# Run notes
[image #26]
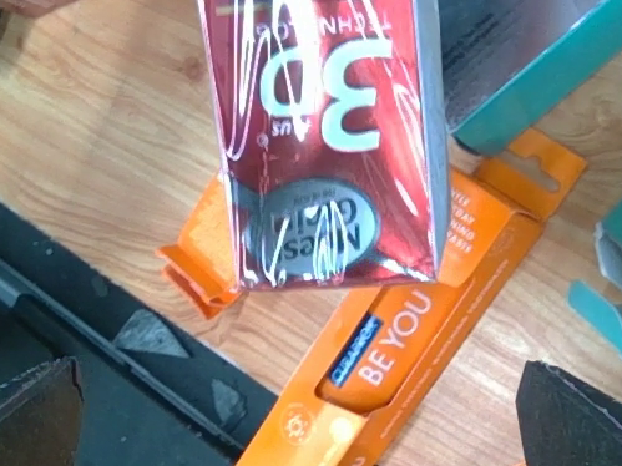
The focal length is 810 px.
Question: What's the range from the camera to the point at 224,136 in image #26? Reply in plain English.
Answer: The scene depth at the point at 224,136 in image #26 is 20.8cm.

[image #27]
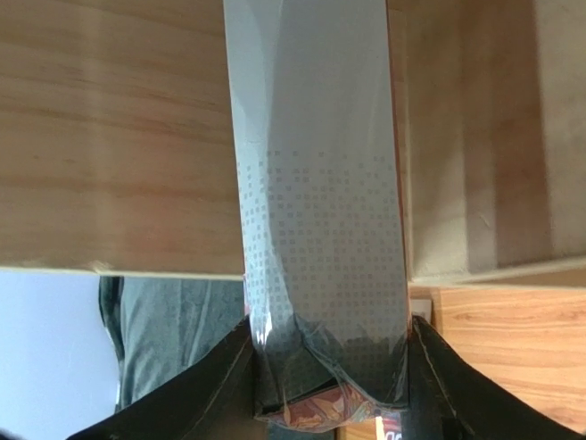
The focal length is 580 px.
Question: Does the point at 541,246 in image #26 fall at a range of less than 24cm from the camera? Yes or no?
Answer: no

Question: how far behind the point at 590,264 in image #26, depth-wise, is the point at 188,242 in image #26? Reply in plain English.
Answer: From the viewpoint, the point at 188,242 in image #26 is farther than the point at 590,264 in image #26 by approximately 5.4cm.

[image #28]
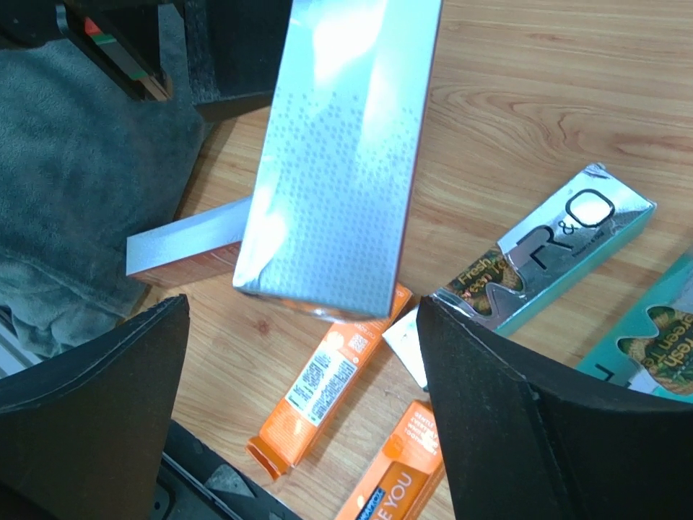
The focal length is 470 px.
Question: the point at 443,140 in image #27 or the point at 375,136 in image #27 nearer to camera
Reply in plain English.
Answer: Of the point at 443,140 in image #27 and the point at 375,136 in image #27, the lower depth value goes to the point at 375,136 in image #27.

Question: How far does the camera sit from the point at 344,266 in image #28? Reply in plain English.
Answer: Measured from the camera, the point at 344,266 in image #28 is 11.6cm away.

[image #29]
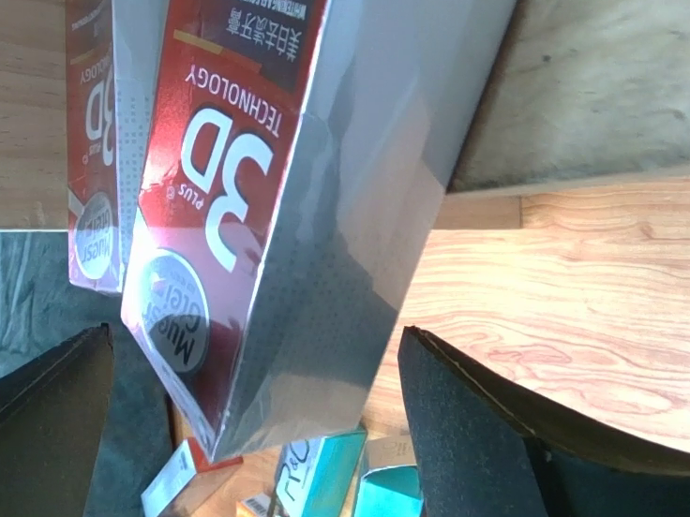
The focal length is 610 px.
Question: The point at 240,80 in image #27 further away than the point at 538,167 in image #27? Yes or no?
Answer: no

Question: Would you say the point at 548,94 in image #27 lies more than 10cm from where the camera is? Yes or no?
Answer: yes

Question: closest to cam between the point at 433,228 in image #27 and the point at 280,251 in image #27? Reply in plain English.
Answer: Of the point at 433,228 in image #27 and the point at 280,251 in image #27, nearest the camera position is the point at 280,251 in image #27.

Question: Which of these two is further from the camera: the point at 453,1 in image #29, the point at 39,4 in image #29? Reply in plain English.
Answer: Seen from the camera, of the point at 453,1 in image #29 and the point at 39,4 in image #29 the further one is the point at 39,4 in image #29.

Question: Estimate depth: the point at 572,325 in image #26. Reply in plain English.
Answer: Along the camera's viewing axis, the point at 572,325 in image #26 is 30.1cm out.

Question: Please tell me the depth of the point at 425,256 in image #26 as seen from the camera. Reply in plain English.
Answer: The picture puts the point at 425,256 in image #26 at a depth of 20.8cm.

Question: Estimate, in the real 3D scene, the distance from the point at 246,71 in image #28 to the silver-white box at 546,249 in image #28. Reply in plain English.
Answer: Measured in 3D, the distance from the point at 246,71 in image #28 to the silver-white box at 546,249 in image #28 is 22.9cm.

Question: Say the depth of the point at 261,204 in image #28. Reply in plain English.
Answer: The z-distance from the camera to the point at 261,204 in image #28 is 11.5cm.

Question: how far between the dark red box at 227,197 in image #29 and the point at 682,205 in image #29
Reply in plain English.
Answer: The real-world distance between the dark red box at 227,197 in image #29 and the point at 682,205 in image #29 is approximately 25.0cm.

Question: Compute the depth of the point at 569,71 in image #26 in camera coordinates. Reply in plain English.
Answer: The point at 569,71 in image #26 is at a depth of 29.4cm.

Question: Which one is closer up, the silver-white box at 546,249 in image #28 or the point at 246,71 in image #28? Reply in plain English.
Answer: Looking at the silver-white box at 546,249 in image #28 and the point at 246,71 in image #28, what sits nearer the lens is the point at 246,71 in image #28.

